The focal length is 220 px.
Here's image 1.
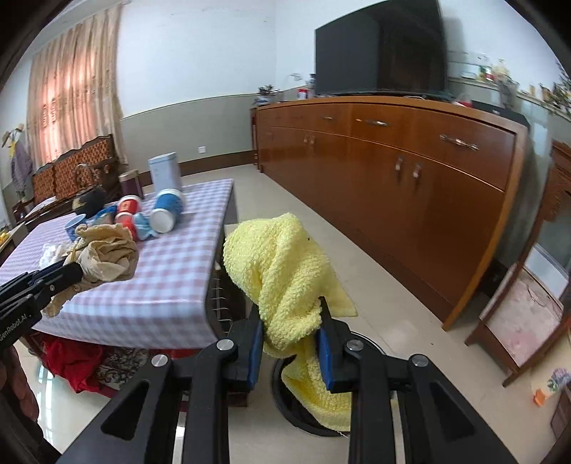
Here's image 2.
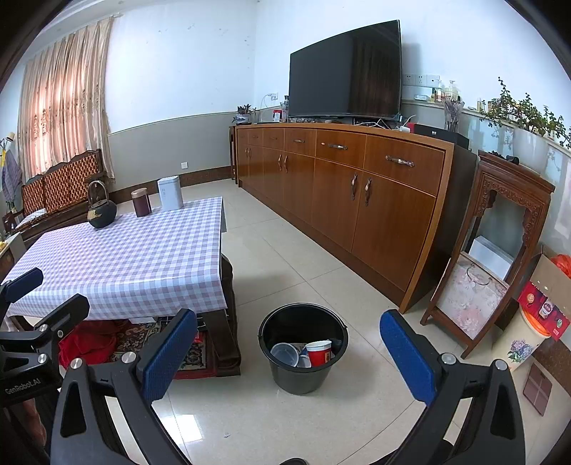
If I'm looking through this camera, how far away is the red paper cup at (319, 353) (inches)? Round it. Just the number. 22
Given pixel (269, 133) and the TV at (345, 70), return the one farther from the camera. pixel (269, 133)
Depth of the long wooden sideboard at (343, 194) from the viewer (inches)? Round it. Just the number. 43
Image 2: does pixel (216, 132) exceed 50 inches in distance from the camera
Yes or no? yes
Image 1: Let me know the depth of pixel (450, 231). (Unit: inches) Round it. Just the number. 23
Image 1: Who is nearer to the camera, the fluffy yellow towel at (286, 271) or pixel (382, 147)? fluffy yellow towel at (286, 271)
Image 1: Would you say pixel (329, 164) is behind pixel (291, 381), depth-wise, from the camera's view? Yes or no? yes
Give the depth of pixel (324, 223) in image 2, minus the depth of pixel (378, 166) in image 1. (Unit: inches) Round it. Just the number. 19
